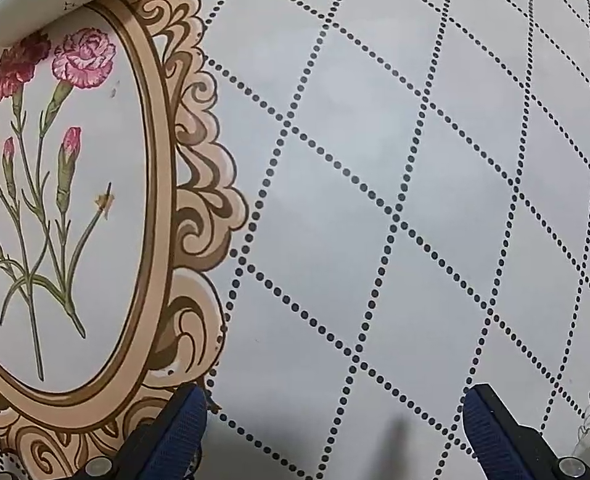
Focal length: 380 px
1. How far is the spot at pixel x=12, y=238 from where the picture was taken?
a: 0.156 m
b: 0.316 m
a
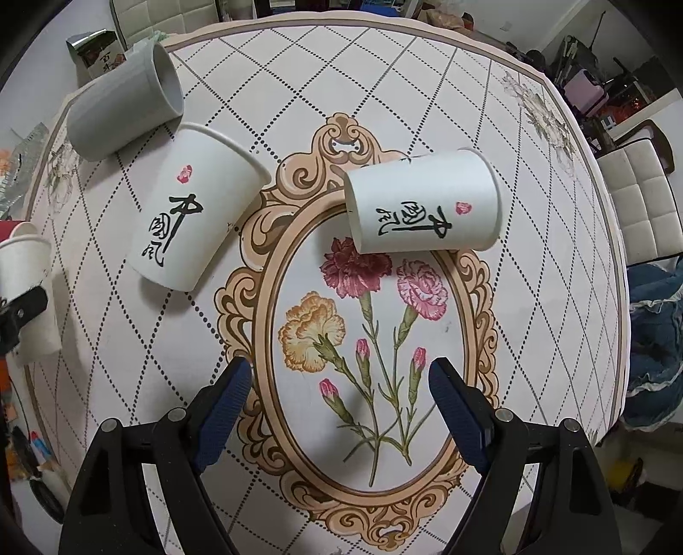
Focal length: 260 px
2. How far is the spot at pixel x=516, y=245 from where the picture was taken?
a: 0.207 m
b: 0.425 m
a
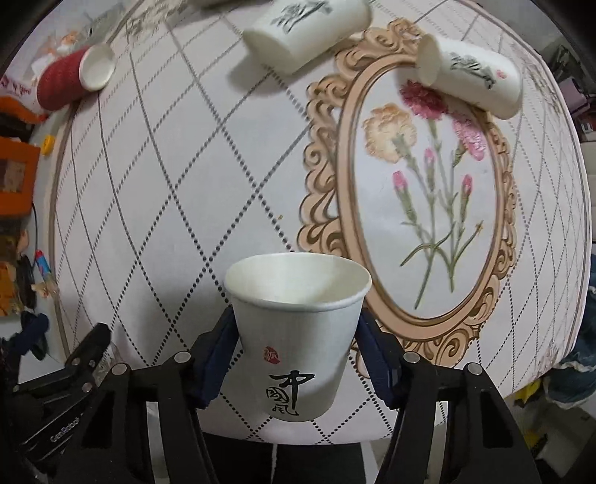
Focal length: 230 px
3. How far is the spot at pixel x=311, y=404 from where the picture was taken?
a: 0.289 m
b: 0.169 m
c: 0.494 m
d: 0.099 m
d
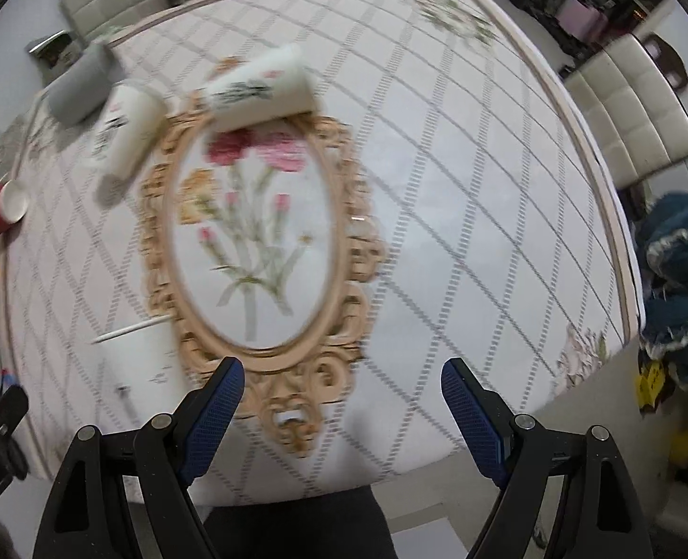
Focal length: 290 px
4. How far is the spot at pixel x=254, y=111 from where the picture was taken?
a: 0.207 m
b: 0.069 m
c: 0.119 m
d: 0.040 m
a
